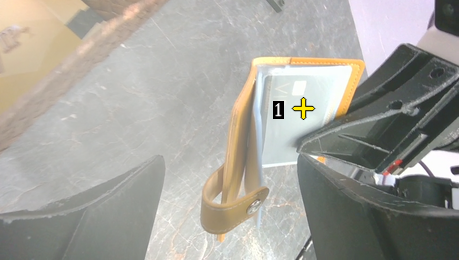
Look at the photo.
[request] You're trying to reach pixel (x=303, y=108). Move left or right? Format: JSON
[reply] {"answer": "right"}
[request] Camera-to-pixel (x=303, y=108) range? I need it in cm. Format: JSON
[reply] {"answer_cm": 17.4}
